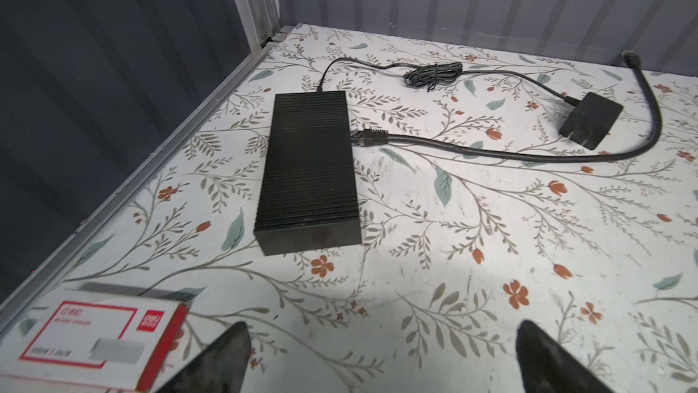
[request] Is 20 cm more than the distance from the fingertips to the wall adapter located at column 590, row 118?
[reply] nope
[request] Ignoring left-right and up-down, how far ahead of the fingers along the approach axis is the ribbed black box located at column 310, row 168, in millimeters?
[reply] 120 mm
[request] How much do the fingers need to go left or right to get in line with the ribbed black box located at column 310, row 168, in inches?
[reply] left by 2.0 in
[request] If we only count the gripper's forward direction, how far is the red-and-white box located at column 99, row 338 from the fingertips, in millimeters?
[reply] 33 mm
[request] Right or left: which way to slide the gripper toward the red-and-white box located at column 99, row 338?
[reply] left
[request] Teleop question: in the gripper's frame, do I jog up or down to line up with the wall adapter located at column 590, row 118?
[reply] up
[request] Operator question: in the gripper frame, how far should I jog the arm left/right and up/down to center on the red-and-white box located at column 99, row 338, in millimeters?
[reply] left by 149 mm; down by 44 mm
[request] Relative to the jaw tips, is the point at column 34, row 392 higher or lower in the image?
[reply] lower
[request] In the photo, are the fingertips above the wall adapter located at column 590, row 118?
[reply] nope
